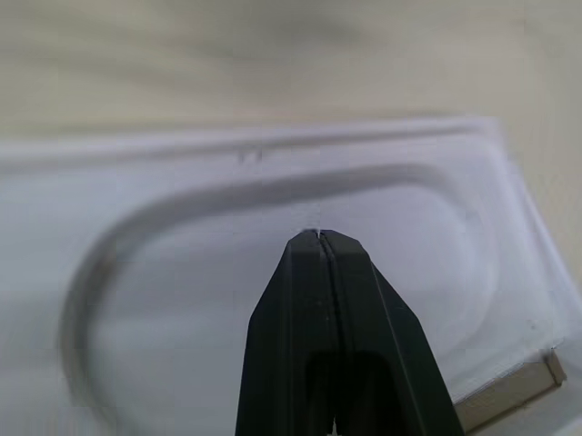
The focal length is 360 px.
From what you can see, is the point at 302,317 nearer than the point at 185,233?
Yes

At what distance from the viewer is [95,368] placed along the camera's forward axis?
79mm

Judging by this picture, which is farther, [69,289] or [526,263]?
[526,263]

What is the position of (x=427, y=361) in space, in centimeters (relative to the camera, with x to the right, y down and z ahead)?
(2.3, 2.4, 5.9)

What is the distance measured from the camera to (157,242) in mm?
90

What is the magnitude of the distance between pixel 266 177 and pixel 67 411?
0.072 meters

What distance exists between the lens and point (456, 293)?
0.115 m

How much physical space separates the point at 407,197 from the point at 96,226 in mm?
92

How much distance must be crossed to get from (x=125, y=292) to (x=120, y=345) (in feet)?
0.039

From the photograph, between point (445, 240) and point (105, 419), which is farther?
point (445, 240)

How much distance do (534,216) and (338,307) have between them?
0.105m

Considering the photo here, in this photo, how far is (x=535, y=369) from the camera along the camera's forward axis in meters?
0.113

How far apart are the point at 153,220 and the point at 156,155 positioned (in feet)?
0.058

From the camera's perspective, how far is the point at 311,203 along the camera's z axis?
10.6cm

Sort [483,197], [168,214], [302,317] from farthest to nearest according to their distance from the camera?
1. [483,197]
2. [168,214]
3. [302,317]

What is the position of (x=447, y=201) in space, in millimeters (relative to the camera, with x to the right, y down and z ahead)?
(55, -6, 123)

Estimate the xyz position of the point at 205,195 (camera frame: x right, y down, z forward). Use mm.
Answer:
(-21, -6, 95)

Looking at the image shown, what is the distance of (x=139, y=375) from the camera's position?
3.21 inches

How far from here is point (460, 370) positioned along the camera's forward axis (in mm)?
109

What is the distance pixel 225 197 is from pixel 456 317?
3.19 inches

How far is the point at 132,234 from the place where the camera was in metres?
0.088

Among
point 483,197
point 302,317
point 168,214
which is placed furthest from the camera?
point 483,197

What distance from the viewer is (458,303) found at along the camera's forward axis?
0.114 m
